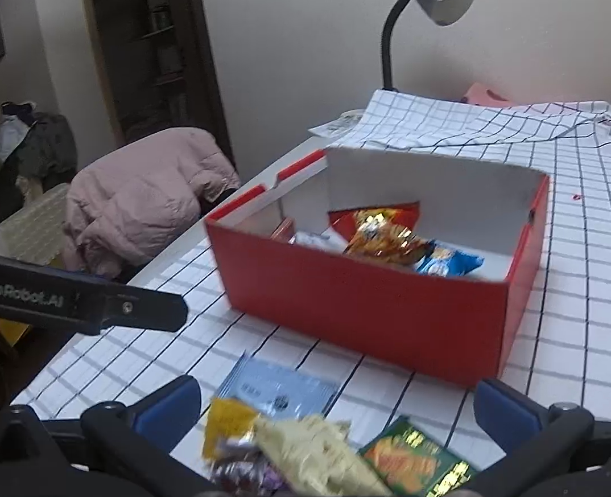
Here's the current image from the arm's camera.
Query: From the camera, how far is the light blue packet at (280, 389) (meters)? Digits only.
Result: 0.318
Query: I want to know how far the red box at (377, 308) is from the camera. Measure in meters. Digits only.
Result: 0.310
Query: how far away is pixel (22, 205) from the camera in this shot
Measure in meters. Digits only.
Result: 1.656
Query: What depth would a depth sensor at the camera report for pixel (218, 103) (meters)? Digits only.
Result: 2.792
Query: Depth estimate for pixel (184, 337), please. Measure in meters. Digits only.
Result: 0.421
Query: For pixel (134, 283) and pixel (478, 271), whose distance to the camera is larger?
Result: pixel (134, 283)
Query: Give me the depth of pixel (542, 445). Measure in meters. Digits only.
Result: 0.065
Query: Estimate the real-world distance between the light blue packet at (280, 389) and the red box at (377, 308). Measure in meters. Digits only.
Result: 0.098
